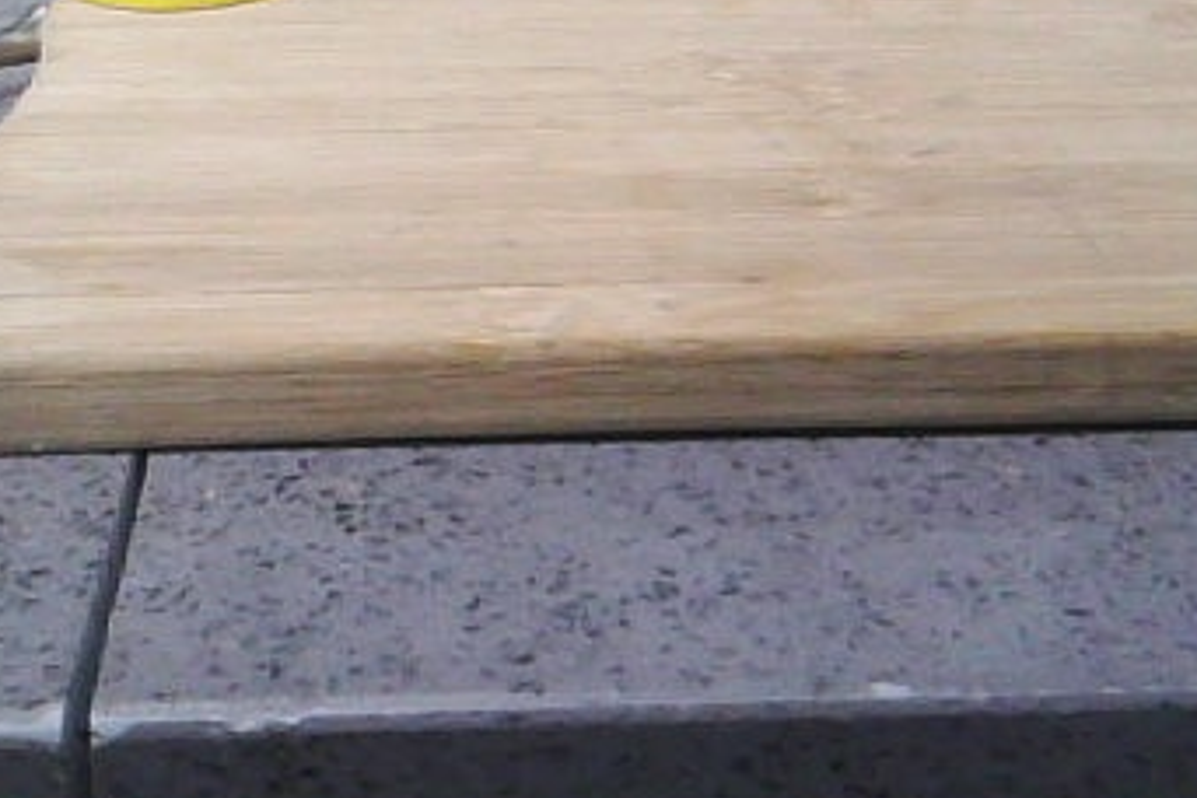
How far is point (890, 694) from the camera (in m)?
0.209
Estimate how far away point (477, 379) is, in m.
0.254
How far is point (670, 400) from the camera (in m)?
0.256
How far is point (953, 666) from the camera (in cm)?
21.2
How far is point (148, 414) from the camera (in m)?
0.253
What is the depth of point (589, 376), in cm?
25.5
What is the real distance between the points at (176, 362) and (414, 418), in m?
0.036
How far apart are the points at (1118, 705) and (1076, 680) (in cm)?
0.6
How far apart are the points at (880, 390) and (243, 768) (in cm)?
10.9
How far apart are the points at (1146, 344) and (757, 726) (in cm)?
9.3
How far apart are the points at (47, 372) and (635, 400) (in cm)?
8.6
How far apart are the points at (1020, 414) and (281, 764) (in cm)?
12.4
